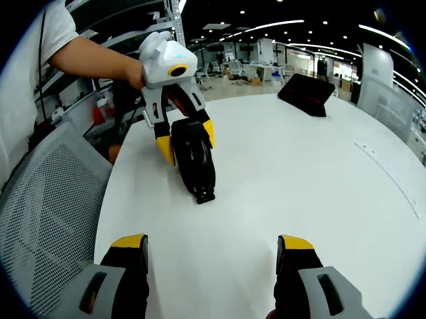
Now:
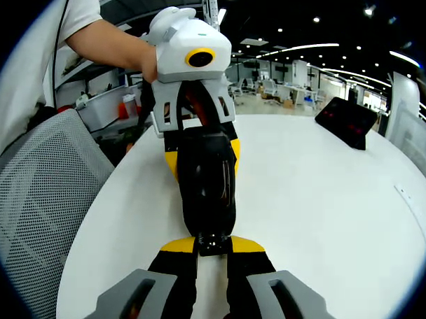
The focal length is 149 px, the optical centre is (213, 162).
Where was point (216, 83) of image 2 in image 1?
[189, 83]
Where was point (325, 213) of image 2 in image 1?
[284, 166]
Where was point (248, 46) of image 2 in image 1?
[210, 31]
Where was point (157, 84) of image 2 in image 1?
[146, 90]
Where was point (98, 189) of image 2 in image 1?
[103, 185]
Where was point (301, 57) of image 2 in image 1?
[266, 35]
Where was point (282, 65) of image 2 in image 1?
[246, 45]
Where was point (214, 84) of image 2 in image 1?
[187, 85]
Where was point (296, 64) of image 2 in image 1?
[261, 42]
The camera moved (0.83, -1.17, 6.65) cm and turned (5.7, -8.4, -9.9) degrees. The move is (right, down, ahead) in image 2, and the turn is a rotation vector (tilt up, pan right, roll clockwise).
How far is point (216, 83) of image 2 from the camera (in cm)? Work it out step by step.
Match in image 1: (189, 83)
Lens distortion: too large to triangulate
Depth by eye ≈ 16.4 cm
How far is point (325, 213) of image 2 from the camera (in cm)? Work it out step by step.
Match in image 1: (284, 166)
Lens distortion: too large to triangulate
Depth by eye ≈ 13.1 cm
